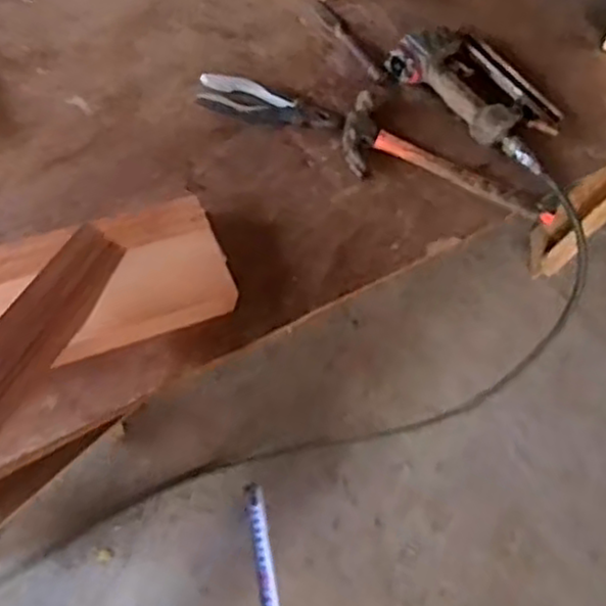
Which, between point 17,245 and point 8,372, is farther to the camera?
point 17,245

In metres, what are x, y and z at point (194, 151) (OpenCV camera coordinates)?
(-0.142, -0.199, 0.937)

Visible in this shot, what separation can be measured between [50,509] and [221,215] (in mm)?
780

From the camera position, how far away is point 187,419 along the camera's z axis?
1.500 meters

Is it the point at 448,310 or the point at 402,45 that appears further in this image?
the point at 448,310

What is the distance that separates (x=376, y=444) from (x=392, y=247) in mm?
756

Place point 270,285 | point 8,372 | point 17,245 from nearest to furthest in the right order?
1. point 8,372
2. point 17,245
3. point 270,285

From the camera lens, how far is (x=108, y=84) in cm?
95.5

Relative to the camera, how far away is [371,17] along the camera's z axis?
1070mm

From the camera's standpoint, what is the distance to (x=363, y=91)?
100.1 centimetres

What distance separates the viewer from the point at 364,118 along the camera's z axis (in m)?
0.985

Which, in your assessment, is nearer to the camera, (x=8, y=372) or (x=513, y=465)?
(x=8, y=372)

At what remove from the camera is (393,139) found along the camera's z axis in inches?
38.56

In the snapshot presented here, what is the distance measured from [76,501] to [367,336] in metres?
0.799

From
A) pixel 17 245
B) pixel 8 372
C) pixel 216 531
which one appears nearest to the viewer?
pixel 8 372

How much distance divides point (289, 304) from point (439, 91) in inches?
15.27

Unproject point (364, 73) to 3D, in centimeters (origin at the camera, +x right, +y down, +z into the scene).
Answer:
(8.6, -32.7, 102.7)

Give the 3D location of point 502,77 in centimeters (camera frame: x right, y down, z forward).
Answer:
(28.7, -32.8, 106.9)

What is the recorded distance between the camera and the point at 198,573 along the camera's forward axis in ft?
4.660

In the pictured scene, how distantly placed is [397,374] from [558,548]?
1.545 feet

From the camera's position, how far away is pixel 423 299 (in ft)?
6.213

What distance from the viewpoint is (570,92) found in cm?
112.0

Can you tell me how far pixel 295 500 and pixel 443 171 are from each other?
2.652ft
